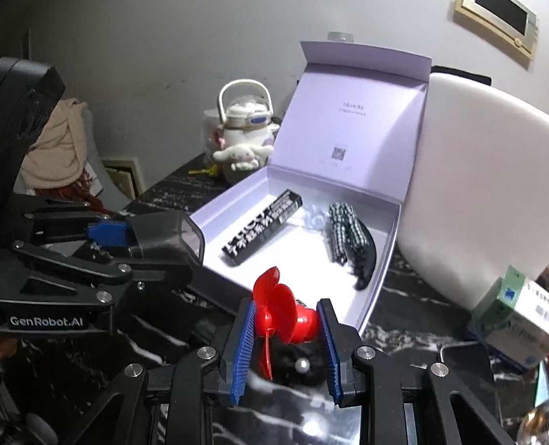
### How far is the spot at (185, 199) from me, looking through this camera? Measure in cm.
43.5

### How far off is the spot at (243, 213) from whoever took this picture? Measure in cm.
38.1

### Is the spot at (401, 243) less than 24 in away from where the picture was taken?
yes

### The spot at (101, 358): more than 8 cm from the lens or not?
yes

